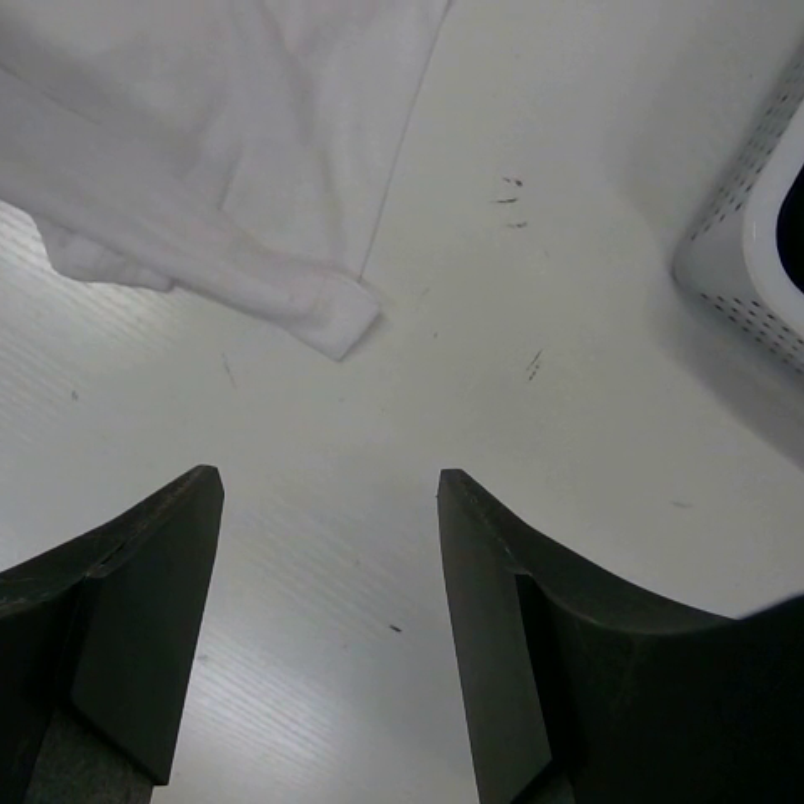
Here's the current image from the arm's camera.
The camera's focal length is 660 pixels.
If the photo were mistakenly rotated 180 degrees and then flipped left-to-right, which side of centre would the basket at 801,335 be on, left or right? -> Right.
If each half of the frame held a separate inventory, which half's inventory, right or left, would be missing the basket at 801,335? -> Left.
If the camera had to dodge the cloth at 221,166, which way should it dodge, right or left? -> Right.
